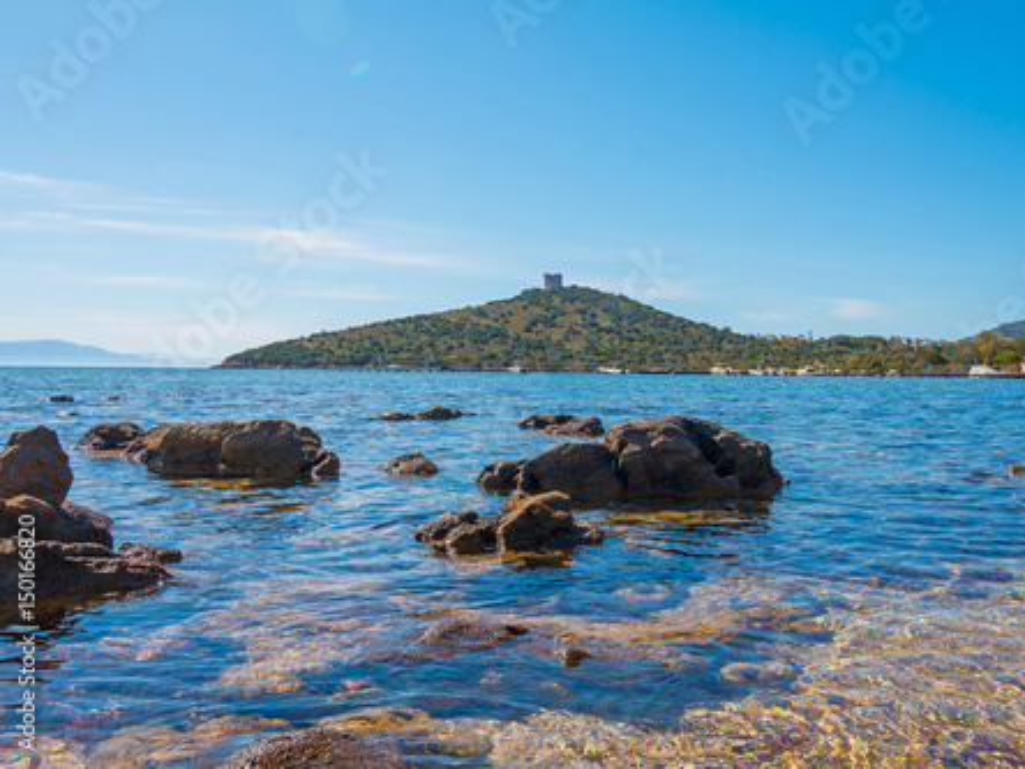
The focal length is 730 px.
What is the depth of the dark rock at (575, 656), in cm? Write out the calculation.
Edges: (555, 656), (591, 656)
Actual size ≈ 38.4 cm
Size in the image = 591 − 555 = 36 px
Depth = focal length × actual size / size in the image = 730 × 38.4 / 36 = 778.7 cm
